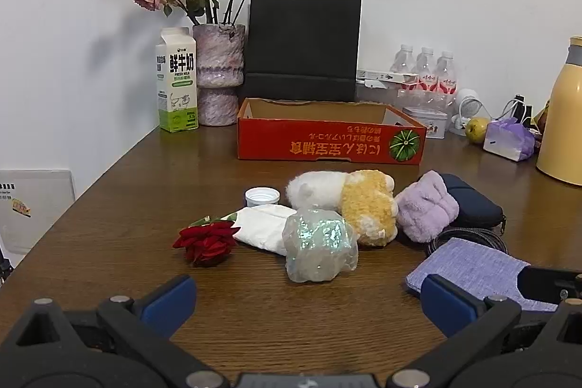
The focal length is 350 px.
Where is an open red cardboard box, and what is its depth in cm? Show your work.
Pixel: (329, 145)
Edge pixels: (237, 128), (426, 135)
Size in the image = sqrt((426 - 237)^2 + (135 - 128)^2) = 189 px
Physical size: about 32.6 cm
Distance from the camera = focal length * physical size / size in the image = 350 * 32.6 / 189 = 60.4 cm
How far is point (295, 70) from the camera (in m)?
0.774
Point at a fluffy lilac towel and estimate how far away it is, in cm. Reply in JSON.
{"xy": [426, 208], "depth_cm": 33.9}
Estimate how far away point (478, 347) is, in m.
0.067
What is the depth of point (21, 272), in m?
0.253
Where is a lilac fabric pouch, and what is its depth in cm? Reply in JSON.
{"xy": [466, 271], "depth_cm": 28.5}
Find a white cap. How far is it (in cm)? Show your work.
Pixel: (262, 197)
Edge pixels: (243, 198), (279, 194)
Size in the image = sqrt((279 - 243)^2 + (198 - 194)^2) = 36 px
Physical size: about 4.3 cm
Distance from the camera = focal length * physical size / size in the image = 350 * 4.3 / 36 = 41.8 cm
